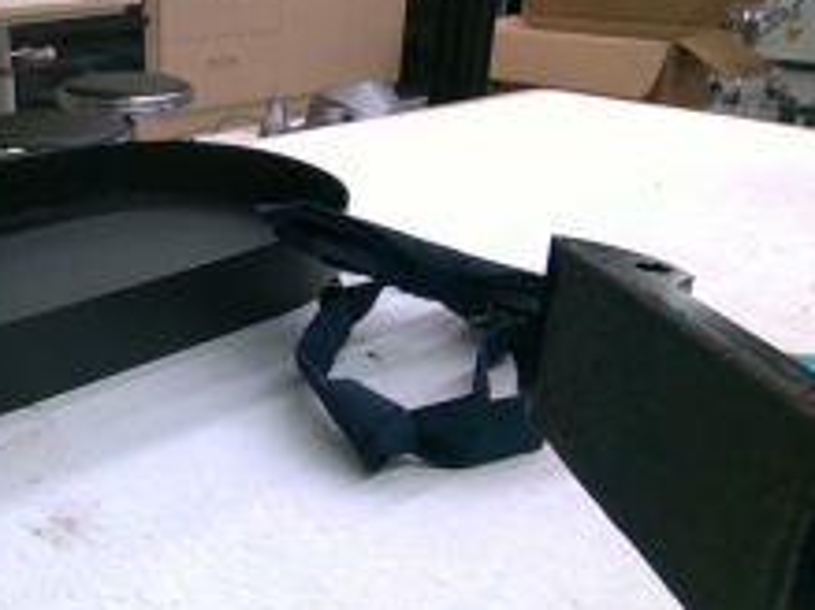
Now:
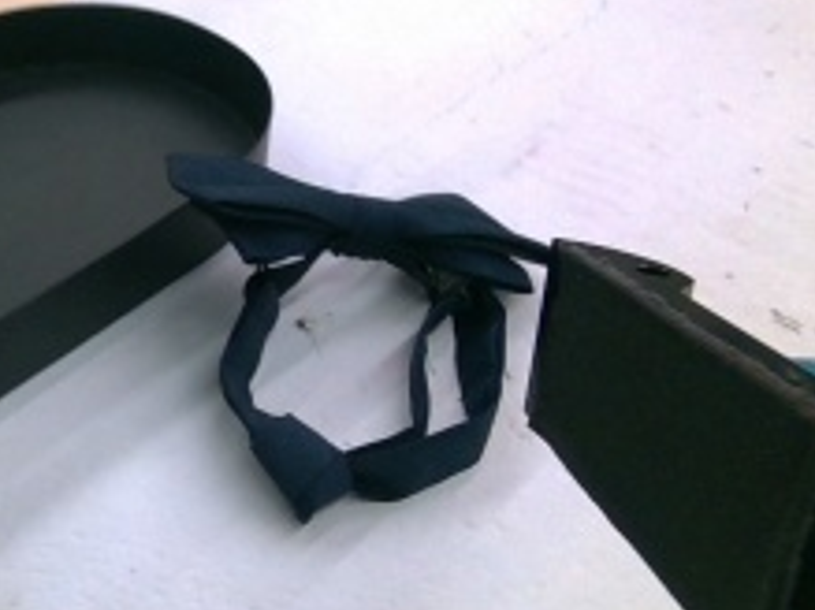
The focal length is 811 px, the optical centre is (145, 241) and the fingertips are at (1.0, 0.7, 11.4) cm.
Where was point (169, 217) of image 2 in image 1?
[250, 253]
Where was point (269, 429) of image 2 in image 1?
[338, 392]
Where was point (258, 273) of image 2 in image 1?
[332, 286]
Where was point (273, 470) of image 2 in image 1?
[341, 420]
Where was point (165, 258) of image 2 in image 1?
[251, 303]
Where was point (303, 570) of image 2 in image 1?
[369, 507]
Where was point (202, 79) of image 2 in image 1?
[287, 197]
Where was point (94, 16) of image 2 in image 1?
[200, 154]
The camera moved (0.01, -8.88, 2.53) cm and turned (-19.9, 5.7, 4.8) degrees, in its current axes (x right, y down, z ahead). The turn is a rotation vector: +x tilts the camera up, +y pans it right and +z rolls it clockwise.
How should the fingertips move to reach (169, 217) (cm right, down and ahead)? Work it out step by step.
Match in image 1: (250, 253)
Lens distortion: small
Corrected for the turn = (250, 253) rotated by (19.9, -5.7, -4.8) degrees = (160, -44)
Parallax in y = -44 − 217 = -261 px
Pixels from centre = -44 − 241 = -285 px
Depth = (focal length × move down − pixels from centre × move ahead) ÷ parallax = (811 × (-8.88) − (-285) × 2.53) ÷ (-261) = (-7201.68 − (-721.05)) ÷ (-261) = -6480.63 ÷ (-261) = 24.8 cm
Right of the camera = (x − centre x) × depth ÷ focal length = (169 − 145) × 24.8 ÷ 811 = 0.7 cm
Down from the camera = (y − centre y) × depth ÷ focal length = (217 − 241) × 24.8 ÷ 811 = -0.7 cm
From the fingertips = (right, down, depth) − fingertips = (0.7, -0.7, 24.8) − (1.0, 0.7, 11.4) = (-0.3, -1.4, 13.4) cm
Between the fingers? no
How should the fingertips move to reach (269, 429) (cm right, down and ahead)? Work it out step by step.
Match in image 1: (338, 392)
Lens distortion: small
Corrected for the turn = (338, 392) rotated by (19.9, -5.7, -4.8) degrees = (254, 94)
Parallax in y = 94 − 429 = -335 px
Pixels from centre = 94 − 241 = -147 px
Depth = (focal length × move down − pixels from centre × move ahead) ÷ parallax = (811 × (-8.88) − (-147) × 2.53) ÷ (-335) = (-7201.68 − (-371.91)) ÷ (-335) = -6829.77 ÷ (-335) = 20.4 cm
Right of the camera = (x − centre x) × depth ÷ focal length = (269 − 145) × 20.4 ÷ 811 = 3.1 cm
Down from the camera = (y − centre y) × depth ÷ focal length = (429 − 241) × 20.4 ÷ 811 = 4.7 cm
From the fingertips = (right, down, depth) − fingertips = (3.1, 4.7, 20.4) − (1.0, 0.7, 11.4) = (2.1, 4.0, 9.0) cm
Between the fingers? no
